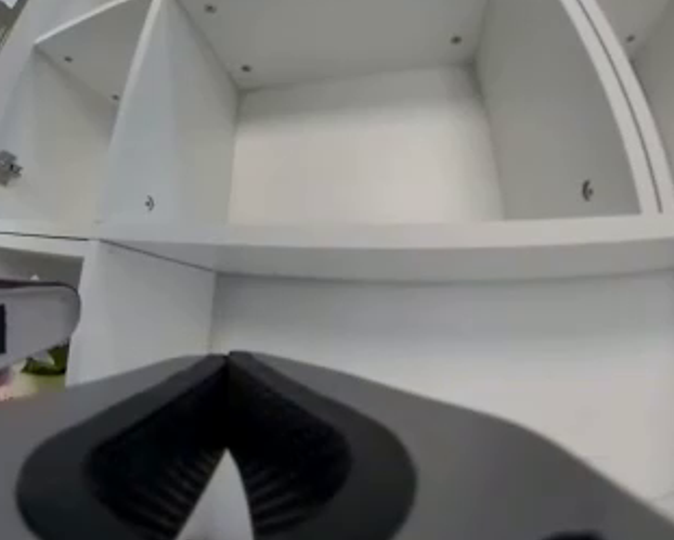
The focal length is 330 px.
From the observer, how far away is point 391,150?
44.9 centimetres

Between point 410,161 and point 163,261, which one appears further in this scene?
point 410,161

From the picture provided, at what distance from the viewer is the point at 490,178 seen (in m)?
0.430

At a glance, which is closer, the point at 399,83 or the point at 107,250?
the point at 107,250

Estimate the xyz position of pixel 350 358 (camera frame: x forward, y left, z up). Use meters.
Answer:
(0.416, -0.017, -0.107)

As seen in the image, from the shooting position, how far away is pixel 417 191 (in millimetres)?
439

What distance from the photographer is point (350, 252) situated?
222 mm

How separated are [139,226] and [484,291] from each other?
38.0cm

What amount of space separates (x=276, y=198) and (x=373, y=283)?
0.180 metres

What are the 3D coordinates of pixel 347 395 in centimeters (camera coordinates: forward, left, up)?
(8.8, -0.4, -3.2)

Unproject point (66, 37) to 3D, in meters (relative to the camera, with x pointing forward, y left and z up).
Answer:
(0.287, 0.385, 0.332)

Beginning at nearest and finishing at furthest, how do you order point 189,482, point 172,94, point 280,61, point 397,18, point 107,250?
point 189,482 < point 107,250 < point 172,94 < point 397,18 < point 280,61

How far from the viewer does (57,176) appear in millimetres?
387

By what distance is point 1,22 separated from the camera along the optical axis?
8.37 inches

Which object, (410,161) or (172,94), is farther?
(410,161)

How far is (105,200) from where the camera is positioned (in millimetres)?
222

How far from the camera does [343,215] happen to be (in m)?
0.447

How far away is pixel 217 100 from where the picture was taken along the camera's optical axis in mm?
408

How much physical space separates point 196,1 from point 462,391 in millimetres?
568

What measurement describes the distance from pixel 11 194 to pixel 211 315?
35.2 cm

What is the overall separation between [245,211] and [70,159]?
0.328 m

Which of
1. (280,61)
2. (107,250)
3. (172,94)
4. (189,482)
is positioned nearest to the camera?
(189,482)

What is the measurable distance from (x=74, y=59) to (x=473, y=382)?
2.413 feet
